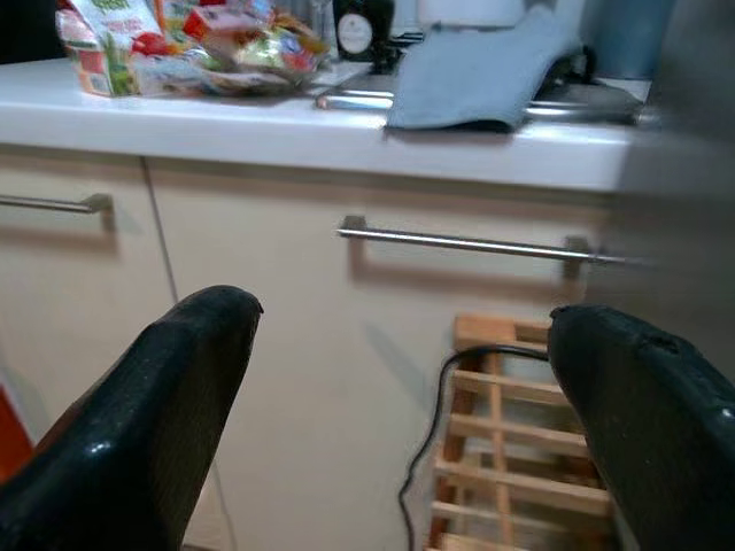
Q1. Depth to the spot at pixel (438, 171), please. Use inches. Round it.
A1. roughly 13 inches

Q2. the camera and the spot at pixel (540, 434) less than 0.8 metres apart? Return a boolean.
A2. true

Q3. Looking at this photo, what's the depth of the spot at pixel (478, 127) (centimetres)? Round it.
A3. roughly 31 centimetres

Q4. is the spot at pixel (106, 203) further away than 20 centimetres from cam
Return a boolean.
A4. true

